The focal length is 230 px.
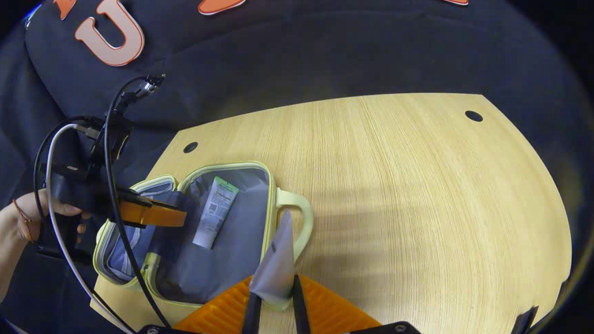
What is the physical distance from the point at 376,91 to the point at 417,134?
0.201 meters

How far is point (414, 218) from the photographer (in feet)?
1.074

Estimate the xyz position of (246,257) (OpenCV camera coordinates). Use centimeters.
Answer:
(-8.3, 17.2, 33.9)

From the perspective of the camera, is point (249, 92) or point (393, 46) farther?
point (249, 92)

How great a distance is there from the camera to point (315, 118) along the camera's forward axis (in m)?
0.594

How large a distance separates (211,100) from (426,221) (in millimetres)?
670

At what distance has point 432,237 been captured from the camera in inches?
11.56

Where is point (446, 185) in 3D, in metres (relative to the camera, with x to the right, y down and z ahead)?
(0.290, 0.032, 0.354)

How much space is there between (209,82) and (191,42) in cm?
15.7

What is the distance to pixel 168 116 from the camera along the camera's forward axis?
68.1cm

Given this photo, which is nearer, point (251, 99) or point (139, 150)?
point (251, 99)

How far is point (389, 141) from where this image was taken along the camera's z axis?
1.546ft

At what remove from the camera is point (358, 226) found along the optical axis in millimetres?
344

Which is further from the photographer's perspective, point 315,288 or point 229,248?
point 229,248

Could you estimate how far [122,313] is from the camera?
0.255 m

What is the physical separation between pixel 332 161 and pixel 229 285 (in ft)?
1.106

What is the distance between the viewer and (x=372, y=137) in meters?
0.491

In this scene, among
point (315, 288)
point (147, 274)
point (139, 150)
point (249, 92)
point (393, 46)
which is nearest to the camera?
point (315, 288)

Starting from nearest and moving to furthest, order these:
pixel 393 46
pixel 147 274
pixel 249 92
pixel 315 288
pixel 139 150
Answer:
pixel 315 288 → pixel 147 274 → pixel 393 46 → pixel 249 92 → pixel 139 150

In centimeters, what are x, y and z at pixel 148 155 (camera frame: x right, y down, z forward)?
(-58.4, -6.5, 73.9)

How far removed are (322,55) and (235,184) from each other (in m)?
0.416

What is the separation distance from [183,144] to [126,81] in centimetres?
33.8

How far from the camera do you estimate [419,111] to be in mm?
528
